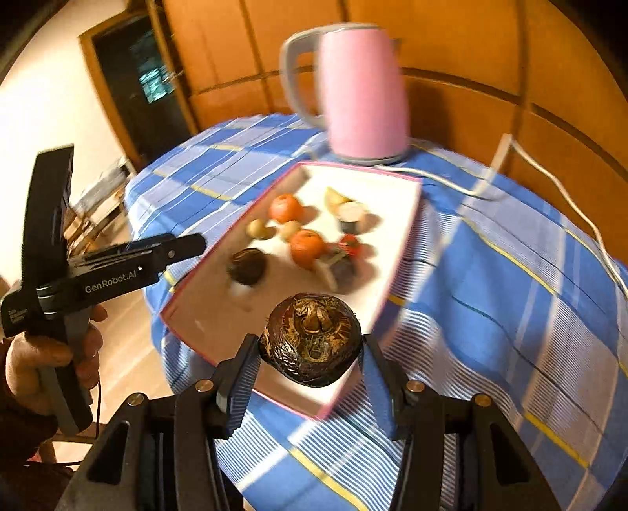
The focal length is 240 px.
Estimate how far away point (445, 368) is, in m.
0.162
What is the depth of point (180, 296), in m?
0.230
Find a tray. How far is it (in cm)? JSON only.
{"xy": [210, 313], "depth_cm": 23.7}
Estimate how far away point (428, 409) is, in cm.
6.0
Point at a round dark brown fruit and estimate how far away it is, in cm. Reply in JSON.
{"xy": [310, 339], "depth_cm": 10.0}
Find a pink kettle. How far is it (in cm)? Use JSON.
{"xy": [360, 94], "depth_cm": 27.3}
